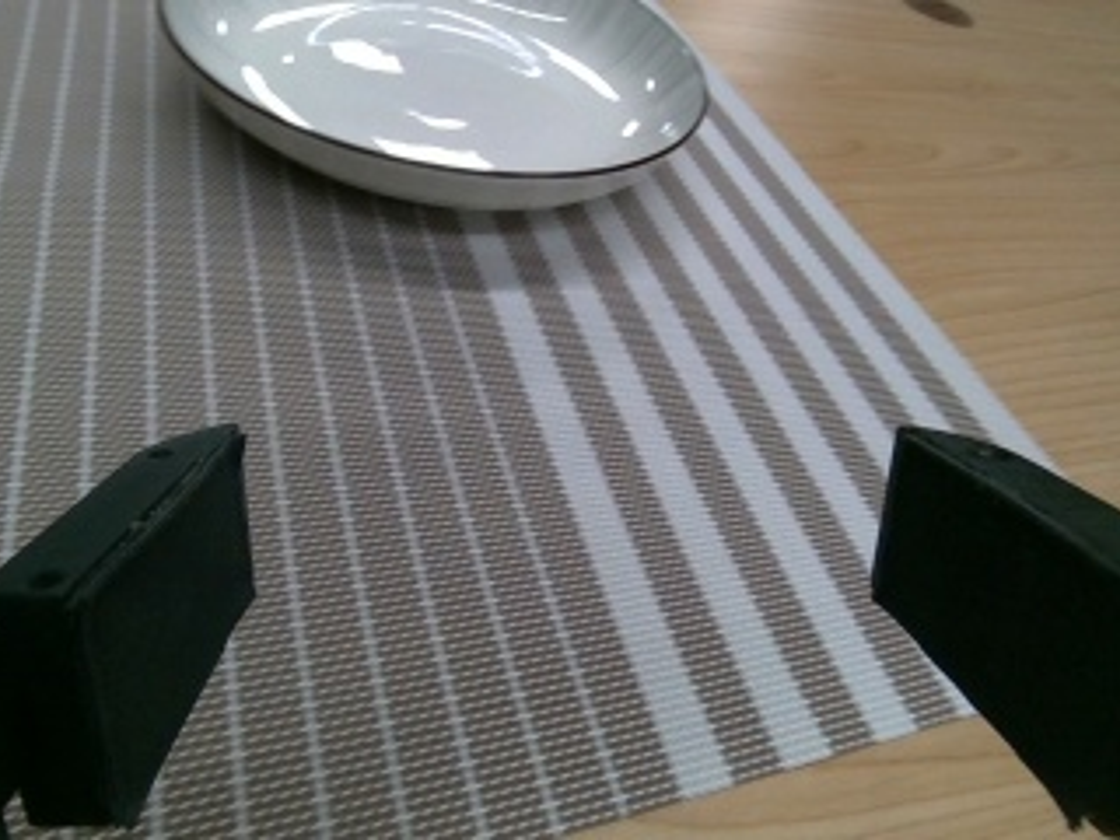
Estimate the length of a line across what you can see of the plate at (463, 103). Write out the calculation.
Physical span ≈ 15.4 cm
Edges: (218, 105), (705, 105)
Span in the image = 705 - 218 = 487 px
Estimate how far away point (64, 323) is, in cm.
18.0
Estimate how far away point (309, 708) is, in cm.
13.6
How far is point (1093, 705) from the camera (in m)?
0.065
